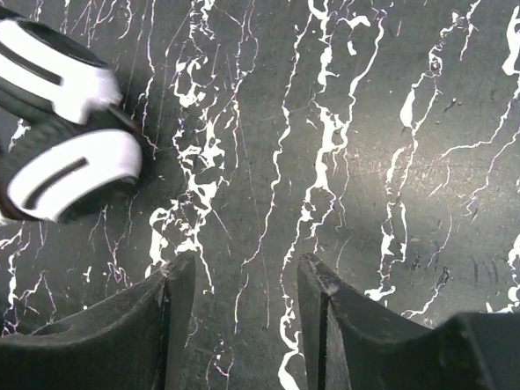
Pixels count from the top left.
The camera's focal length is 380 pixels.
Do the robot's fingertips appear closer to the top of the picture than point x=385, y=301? Yes.
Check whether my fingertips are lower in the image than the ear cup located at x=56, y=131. Yes.
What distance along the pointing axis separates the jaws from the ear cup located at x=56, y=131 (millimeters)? 119 mm or so.
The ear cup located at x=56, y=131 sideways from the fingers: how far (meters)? Looks like 0.125 m to the left.
